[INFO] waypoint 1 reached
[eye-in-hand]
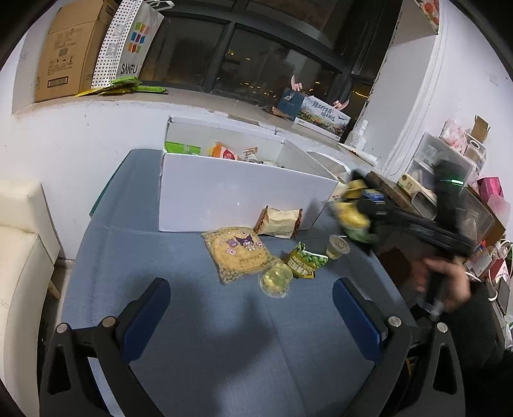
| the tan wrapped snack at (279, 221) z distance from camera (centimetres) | 31.1 |
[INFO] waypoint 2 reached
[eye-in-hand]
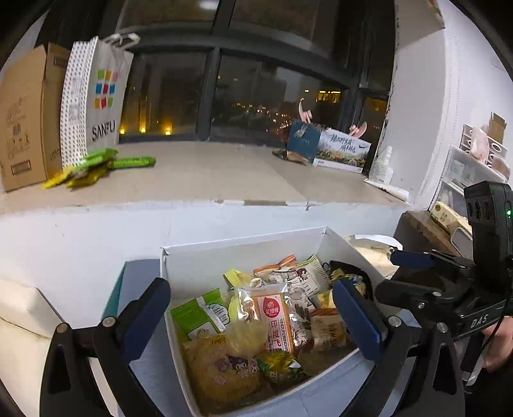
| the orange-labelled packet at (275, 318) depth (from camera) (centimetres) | 23.3 |
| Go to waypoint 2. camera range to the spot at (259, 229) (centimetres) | 40.1 |
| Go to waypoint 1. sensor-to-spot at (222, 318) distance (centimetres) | 19.8 |
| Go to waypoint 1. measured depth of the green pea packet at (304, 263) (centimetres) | 26.6 |
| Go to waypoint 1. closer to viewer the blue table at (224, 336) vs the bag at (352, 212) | blue table |
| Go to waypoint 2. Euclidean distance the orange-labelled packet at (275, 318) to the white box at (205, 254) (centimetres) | 12.8 |
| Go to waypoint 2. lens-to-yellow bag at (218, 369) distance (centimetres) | 16.0 |
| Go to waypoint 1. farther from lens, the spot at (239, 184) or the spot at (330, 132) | spot at (330, 132) |
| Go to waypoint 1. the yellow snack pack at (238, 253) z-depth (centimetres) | 25.8 |
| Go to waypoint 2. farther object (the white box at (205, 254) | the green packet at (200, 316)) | white box |
